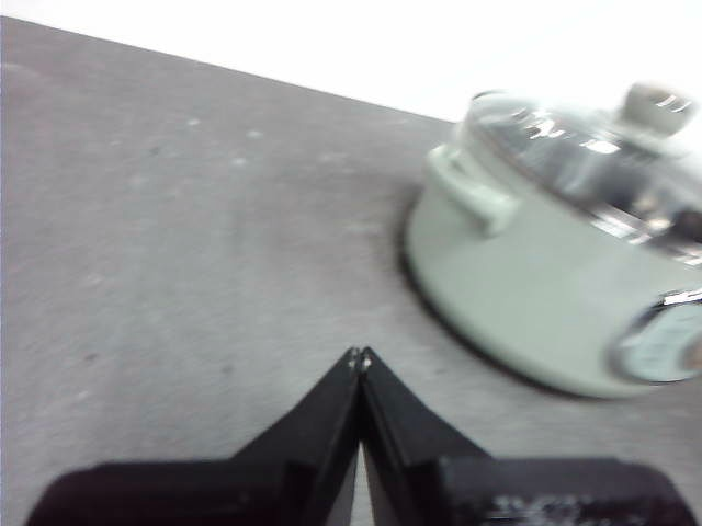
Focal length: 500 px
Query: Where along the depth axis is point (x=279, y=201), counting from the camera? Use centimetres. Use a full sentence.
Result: Point (x=279, y=201) lies at roughly 46.9 centimetres from the camera.
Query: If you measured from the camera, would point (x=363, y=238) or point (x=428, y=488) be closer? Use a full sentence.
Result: Looking at point (x=363, y=238) and point (x=428, y=488), the camera sits closer to point (x=428, y=488).
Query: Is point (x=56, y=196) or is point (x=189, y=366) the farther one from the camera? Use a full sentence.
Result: Between point (x=56, y=196) and point (x=189, y=366), the more distant from the lens is point (x=56, y=196).
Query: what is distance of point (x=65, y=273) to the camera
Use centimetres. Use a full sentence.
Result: From where the picture was taken, point (x=65, y=273) is about 32.0 centimetres away.
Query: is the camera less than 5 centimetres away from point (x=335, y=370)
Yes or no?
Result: no
